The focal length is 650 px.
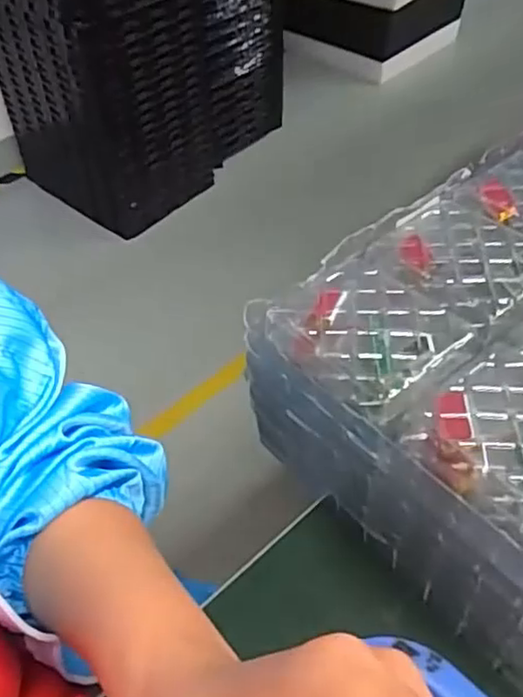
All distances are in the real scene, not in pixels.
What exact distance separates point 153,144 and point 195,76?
198 millimetres

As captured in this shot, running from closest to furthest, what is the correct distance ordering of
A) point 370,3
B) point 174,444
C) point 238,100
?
1. point 174,444
2. point 238,100
3. point 370,3

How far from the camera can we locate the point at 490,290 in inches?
13.21

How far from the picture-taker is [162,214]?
5.636 ft

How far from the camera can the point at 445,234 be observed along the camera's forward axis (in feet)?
1.203

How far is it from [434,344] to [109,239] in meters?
1.542

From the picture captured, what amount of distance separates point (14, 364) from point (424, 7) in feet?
7.496

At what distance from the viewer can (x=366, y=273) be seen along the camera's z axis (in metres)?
0.351

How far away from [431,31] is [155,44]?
1.200 meters

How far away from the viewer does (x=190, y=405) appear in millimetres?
1298

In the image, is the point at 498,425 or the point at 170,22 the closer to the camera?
the point at 498,425

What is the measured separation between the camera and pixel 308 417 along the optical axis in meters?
0.329

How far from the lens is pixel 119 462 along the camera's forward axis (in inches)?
12.18

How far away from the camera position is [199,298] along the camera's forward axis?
1750 mm

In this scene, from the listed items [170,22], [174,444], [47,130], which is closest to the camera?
[174,444]

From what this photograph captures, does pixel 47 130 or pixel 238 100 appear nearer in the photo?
pixel 47 130

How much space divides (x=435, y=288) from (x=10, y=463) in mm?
223

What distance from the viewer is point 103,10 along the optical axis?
1.321 m

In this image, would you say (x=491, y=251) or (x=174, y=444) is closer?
(x=491, y=251)

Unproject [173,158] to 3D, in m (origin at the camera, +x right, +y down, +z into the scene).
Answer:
(-0.234, -0.495, 1.664)

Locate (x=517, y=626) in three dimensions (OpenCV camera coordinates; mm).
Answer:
(105, 116, 289)

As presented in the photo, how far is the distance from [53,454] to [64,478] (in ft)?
0.067

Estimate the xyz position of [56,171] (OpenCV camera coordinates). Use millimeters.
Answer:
(-577, -495, 1747)
